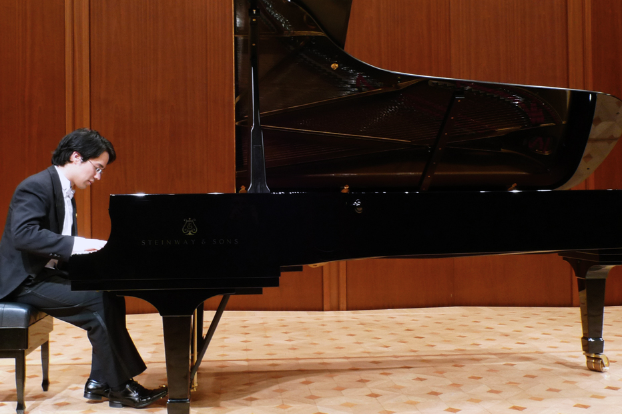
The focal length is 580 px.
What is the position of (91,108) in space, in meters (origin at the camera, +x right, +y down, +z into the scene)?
(-1.90, -0.85, 4.91)

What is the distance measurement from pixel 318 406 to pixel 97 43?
149 inches

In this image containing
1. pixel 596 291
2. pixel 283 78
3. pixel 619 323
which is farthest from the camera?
pixel 619 323

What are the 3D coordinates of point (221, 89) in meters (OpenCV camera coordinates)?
(-0.79, -1.04, 5.08)

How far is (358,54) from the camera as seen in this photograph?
512 cm

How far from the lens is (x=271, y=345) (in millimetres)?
3803

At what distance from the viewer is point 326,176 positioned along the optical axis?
276cm

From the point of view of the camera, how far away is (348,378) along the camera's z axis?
3.04m

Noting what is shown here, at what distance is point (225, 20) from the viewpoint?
5.09m

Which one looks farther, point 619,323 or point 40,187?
point 619,323

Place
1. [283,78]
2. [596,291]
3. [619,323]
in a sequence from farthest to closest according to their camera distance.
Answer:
[619,323], [596,291], [283,78]

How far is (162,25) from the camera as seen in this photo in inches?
197

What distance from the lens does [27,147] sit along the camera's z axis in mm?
4839

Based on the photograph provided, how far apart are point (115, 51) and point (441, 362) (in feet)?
12.0

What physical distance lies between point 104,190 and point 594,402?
3.92 meters

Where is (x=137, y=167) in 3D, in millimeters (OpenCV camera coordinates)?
(-1510, -346, 4981)

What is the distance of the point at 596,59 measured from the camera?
5.24 m

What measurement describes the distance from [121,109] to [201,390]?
117 inches

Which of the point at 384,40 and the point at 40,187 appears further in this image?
the point at 384,40

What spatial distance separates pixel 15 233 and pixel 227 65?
3055mm

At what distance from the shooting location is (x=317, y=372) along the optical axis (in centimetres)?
317

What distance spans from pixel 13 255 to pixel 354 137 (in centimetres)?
160

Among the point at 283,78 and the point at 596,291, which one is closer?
the point at 283,78
